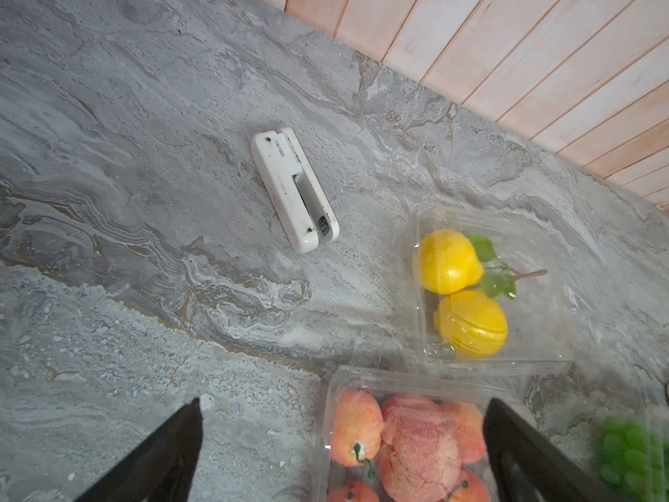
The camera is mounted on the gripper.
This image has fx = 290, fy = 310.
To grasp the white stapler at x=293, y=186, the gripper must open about 4.3 cm.
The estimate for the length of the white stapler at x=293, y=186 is 10.0 cm.
